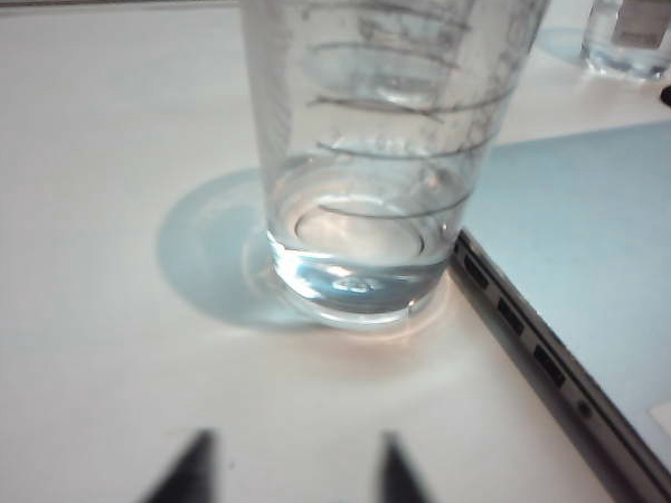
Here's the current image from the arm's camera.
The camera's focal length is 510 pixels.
Pixel (x=428, y=200) to pixel (x=40, y=105), how far? I need it in millimetres. Reply in plain English.
Answer: 240 millimetres
Q: distance between pixel (x=86, y=344) and pixel (x=454, y=452)? I need it in millimetres. Reply in plain English.
Answer: About 119 millimetres, straight-line.
Give me the depth of pixel (x=454, y=452). I need it in millimetres. Reply in plain English.
Answer: It's about 146 millimetres away.
At what distance from the camera does pixel (x=428, y=200) appear? I need it in millimetres. Reply in plain English.
Answer: Depth: 143 millimetres.
So how far away from us is pixel (x=622, y=53) in this picture? I need it in millimetres. Reply in plain English.
Answer: About 363 millimetres from the camera.
In this photo, does pixel (x=633, y=18) lie less than 200 millimetres from the point the shot was taken from? Return a boolean.
Answer: false
Tell me the distance from the viewpoint to pixel (x=40, y=105). I need it in millimetres. Reply in plain English.
Answer: I'd say 280 millimetres.
